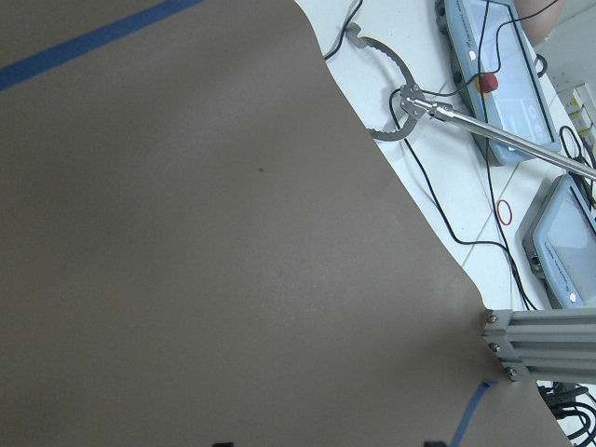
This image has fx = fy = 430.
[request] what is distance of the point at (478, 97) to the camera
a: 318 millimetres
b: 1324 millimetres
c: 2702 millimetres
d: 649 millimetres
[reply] d
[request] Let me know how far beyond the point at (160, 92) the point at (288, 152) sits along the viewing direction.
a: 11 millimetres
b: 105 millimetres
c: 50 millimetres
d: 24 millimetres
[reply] c
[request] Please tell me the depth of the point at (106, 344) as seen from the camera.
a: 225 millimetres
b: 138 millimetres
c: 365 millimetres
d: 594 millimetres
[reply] a
